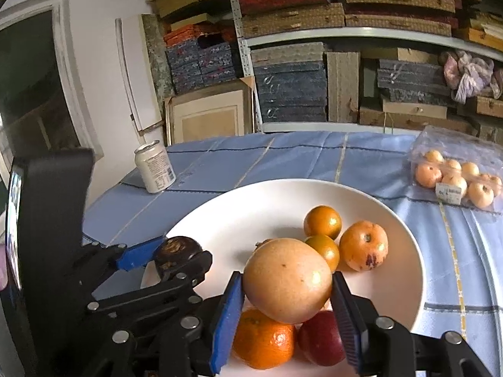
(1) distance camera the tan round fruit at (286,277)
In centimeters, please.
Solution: 10.1
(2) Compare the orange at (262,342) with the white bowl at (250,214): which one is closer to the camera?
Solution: orange
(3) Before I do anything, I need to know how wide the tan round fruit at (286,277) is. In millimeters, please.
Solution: 42
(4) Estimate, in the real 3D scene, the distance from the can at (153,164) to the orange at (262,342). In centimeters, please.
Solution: 37.5
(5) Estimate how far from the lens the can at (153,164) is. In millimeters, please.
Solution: 374
